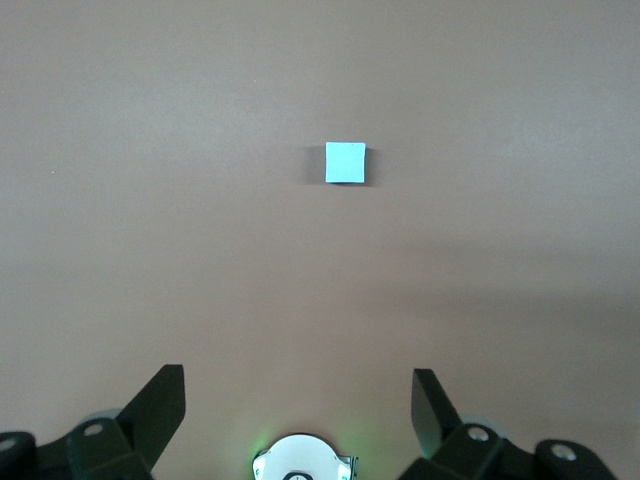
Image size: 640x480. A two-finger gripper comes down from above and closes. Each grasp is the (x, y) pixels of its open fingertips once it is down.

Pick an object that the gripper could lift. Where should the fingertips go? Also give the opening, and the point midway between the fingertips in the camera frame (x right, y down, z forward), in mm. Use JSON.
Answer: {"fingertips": [[321, 163], [368, 163]], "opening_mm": 75, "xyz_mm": [35, -128, 619]}

